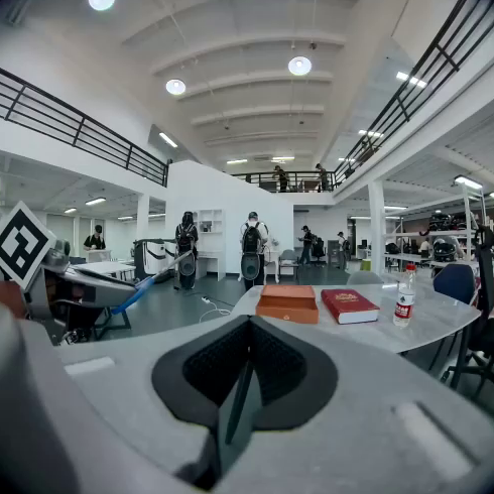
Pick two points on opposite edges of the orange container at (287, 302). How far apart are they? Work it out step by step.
True size ~ 25.2 cm
Edge pixels: (258, 304), (316, 304)
Size in the image = 316 - 258 = 58 px
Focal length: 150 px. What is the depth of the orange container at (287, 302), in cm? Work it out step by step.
Distance from the camera = focal length * true size / size in the image = 150 * 25.2 / 58 = 65.2 cm
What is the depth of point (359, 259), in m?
4.787
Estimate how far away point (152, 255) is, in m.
3.255
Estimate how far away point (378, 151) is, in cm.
220.3
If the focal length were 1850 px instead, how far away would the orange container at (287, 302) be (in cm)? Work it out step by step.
Distance from the camera = focal length * true size / size in the image = 1850 * 25.2 / 58 = 803.8 cm
